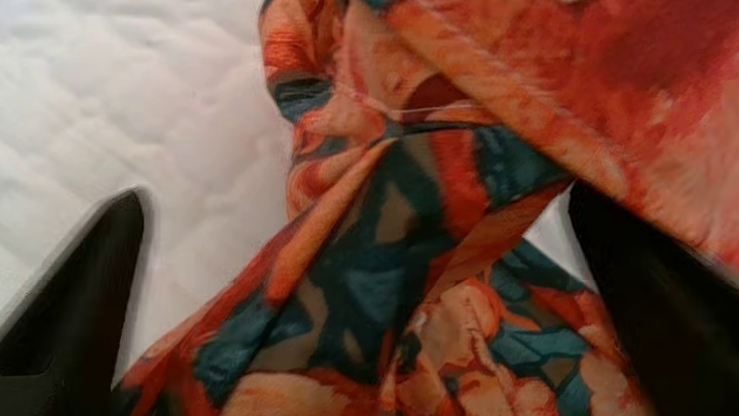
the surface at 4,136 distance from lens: 40.4 cm
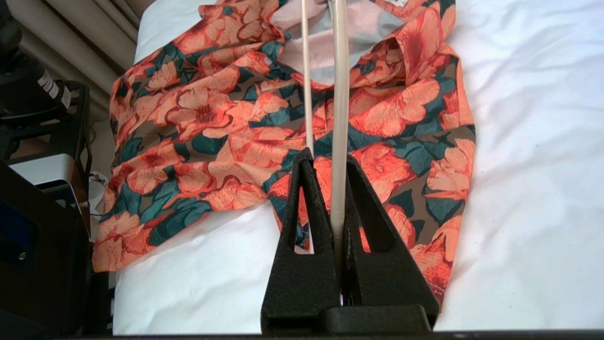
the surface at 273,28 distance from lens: 42.7 cm
